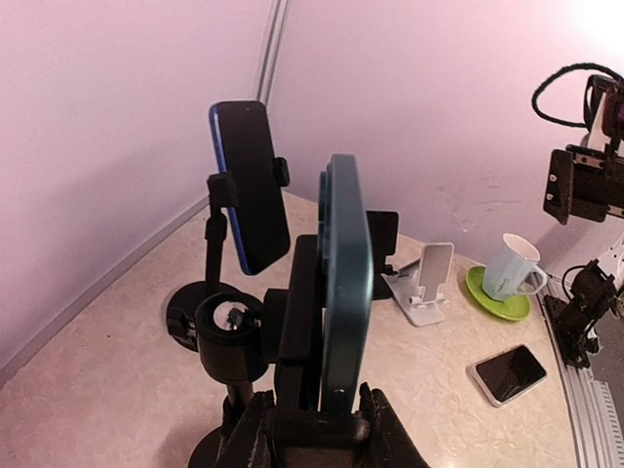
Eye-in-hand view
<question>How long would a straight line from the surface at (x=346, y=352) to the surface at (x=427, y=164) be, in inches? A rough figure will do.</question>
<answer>About 28 inches.</answer>
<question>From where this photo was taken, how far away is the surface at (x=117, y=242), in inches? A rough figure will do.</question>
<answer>The depth is 17 inches.</answer>
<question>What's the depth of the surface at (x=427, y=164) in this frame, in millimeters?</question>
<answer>Looks like 703 millimeters.</answer>
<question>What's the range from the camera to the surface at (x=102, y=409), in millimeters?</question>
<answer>The depth is 274 millimeters.</answer>
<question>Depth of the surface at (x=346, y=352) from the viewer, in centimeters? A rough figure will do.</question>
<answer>The surface at (x=346, y=352) sits about 7 centimeters away.</answer>
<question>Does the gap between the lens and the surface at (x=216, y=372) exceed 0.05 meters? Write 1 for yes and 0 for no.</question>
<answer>1</answer>
